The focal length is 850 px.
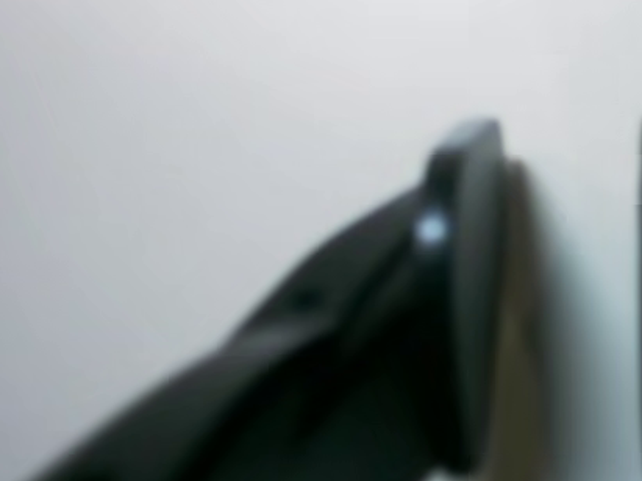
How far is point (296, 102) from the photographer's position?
0.124 m

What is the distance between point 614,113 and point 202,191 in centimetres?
5.9

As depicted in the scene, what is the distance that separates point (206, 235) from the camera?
131 millimetres

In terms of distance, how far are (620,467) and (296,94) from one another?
0.224 ft

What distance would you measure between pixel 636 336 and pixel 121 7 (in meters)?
0.085

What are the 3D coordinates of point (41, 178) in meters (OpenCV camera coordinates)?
(-0.038, -0.009, 0.140)

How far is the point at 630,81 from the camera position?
10.6cm

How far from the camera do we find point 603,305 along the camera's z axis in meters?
0.109

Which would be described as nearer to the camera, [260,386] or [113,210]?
[260,386]

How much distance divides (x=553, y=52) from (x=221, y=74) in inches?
1.84

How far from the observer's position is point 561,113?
0.110 meters

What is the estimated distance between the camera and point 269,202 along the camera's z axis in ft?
0.416

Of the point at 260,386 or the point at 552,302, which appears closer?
the point at 260,386

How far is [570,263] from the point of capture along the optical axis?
0.364ft

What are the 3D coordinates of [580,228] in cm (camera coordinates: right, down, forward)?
(3.4, -0.2, 11.0)

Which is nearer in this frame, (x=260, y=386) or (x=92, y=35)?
(x=260, y=386)

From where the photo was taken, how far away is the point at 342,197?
4.83 inches

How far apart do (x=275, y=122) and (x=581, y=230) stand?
4.5cm

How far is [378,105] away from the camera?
11.9 cm

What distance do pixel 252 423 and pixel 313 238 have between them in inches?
2.25

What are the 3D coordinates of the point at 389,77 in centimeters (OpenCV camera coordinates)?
(1.0, -2.2, 11.8)
